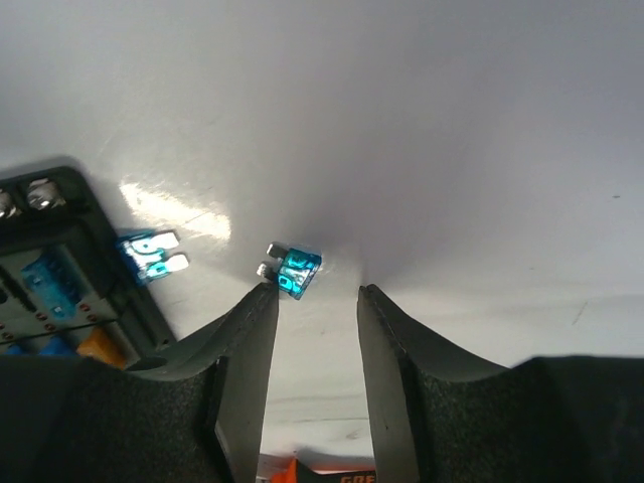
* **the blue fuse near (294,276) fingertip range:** 1.1 cm.
